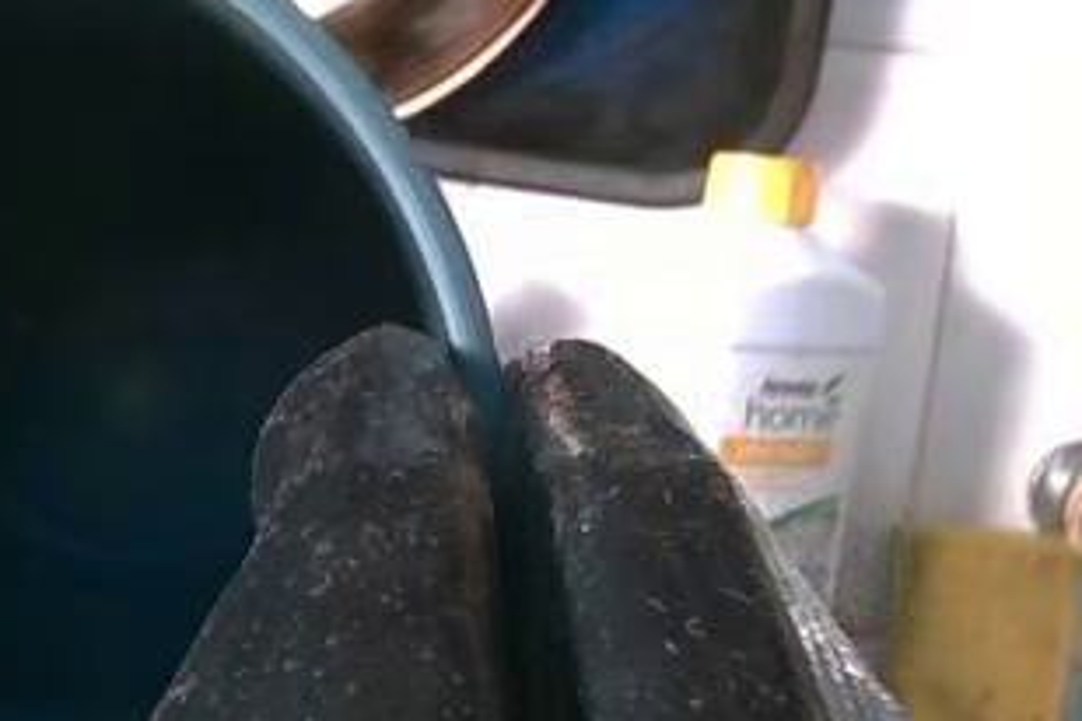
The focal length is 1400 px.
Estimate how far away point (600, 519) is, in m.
0.072
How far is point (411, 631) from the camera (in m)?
0.062
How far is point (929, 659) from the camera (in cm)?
54.5
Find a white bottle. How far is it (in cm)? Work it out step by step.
Pixel: (768, 369)
Edge pixels: (667, 350), (867, 388)
Apparent span = sqrt((867 - 667)^2 + (388 - 350)^2) = 204 px
Real span ≈ 7.3 cm
Distance from the camera = focal length * real span / apparent span = 1400 * 7.3 / 204 = 50.1 cm
